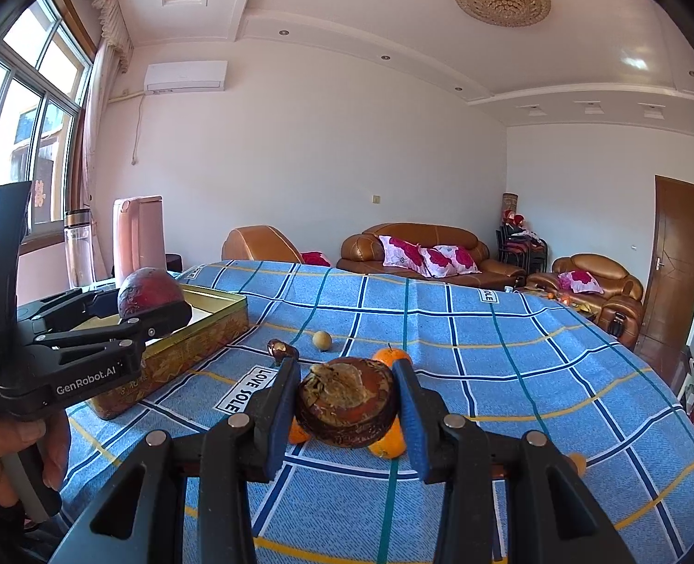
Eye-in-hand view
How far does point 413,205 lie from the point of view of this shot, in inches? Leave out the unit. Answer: 129.9
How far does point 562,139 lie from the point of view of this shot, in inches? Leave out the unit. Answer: 116.2
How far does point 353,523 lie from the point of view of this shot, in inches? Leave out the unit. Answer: 5.3
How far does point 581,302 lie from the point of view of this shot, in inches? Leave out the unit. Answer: 82.2
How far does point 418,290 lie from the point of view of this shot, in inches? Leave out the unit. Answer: 19.8
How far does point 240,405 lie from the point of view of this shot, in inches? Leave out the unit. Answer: 9.8
